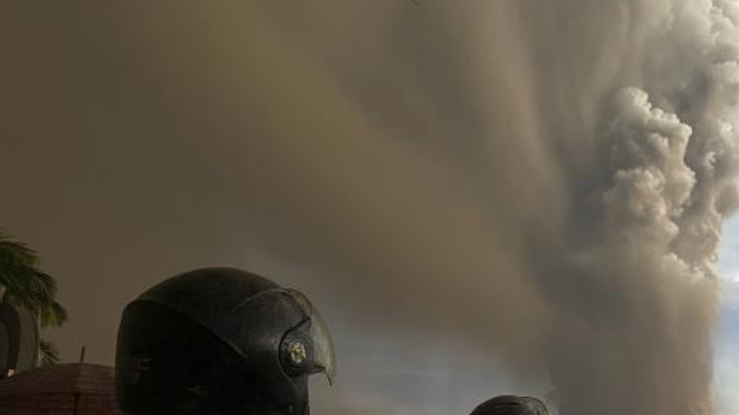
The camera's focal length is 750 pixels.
The image puts the black motorcycle helmet near x=222, y=360 at a depth of 116.2 cm.
